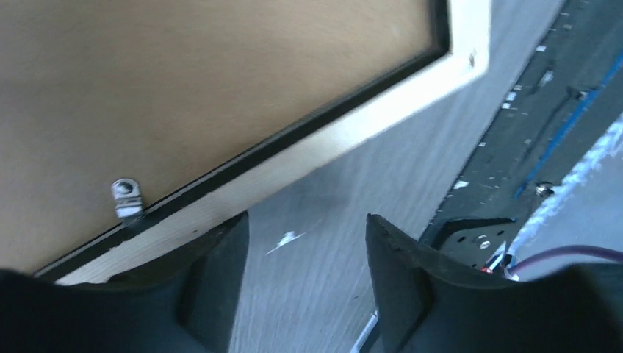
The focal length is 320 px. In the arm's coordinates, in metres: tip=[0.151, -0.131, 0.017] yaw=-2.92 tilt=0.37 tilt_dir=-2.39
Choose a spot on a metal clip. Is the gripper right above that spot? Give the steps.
Metal clip: pixel (126, 197)
Where the gripper would land: (300, 203)
Offset right in the picture ≈ -0.067 m
Offset up in the picture ≈ 0.031 m
Picture right, in the arm's axes = (cos(yaw), sin(yaw)) = (cos(-2.92), sin(-2.92)) = (-0.976, -0.220)
Picture up, in the arm's axes = (-sin(yaw), cos(yaw)) = (0.220, -0.976)
Move = offset right · picture right + offset up · picture up = -0.067 · (-0.976, -0.220) + 0.031 · (0.220, -0.976) = (0.072, -0.016) m
Target = tip + move = (0.151, -0.131) + (0.072, -0.016) = (0.223, -0.147) m
Distance to move = √(0.072² + (-0.016)²) = 0.074 m
Lined up (within 0.02 m)? 0.074 ≥ 0.02, so no
